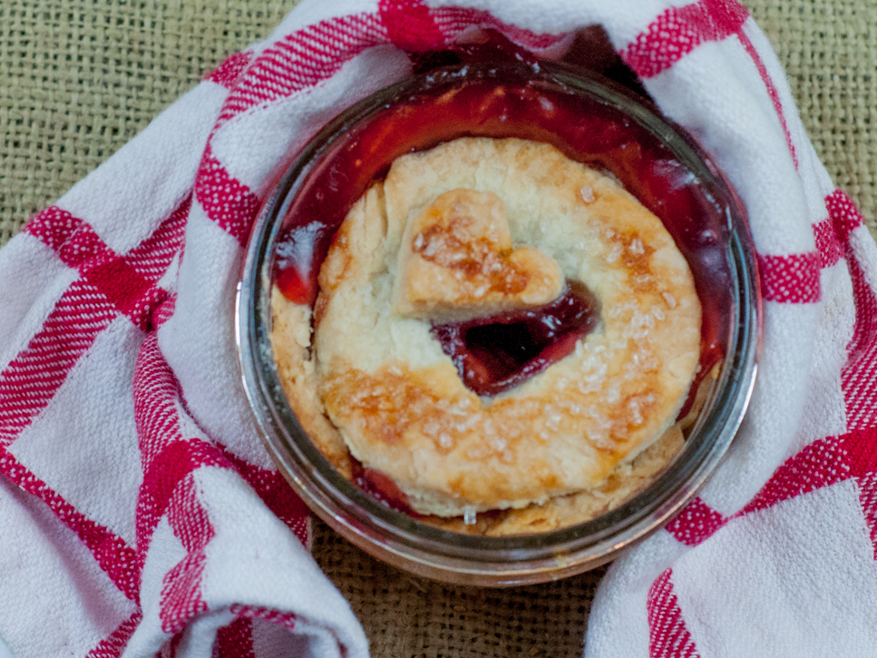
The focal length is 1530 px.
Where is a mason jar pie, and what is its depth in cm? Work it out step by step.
Location: (500, 321)
Opposite edges: (321, 513), (677, 130)
Span in the image = sqrt((677 - 321)^2 + (513 - 130)^2) = 523 px
Physical span ≈ 8.6 cm
Depth = focal length * physical span / span in the image = 1530 * 8.6 / 523 = 25.2 cm
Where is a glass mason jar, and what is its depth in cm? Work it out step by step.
Location: (663, 195)
Opposite edges: (445, 578), (562, 69)
Span in the image = sqrt((562 - 445)^2 + (578 - 69)^2) = 522 px
Physical span ≈ 8.8 cm
Depth = focal length * physical span / span in the image = 1530 * 8.8 / 522 = 25.8 cm
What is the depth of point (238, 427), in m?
0.282
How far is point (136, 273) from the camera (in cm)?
30.0
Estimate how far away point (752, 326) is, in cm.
25.4
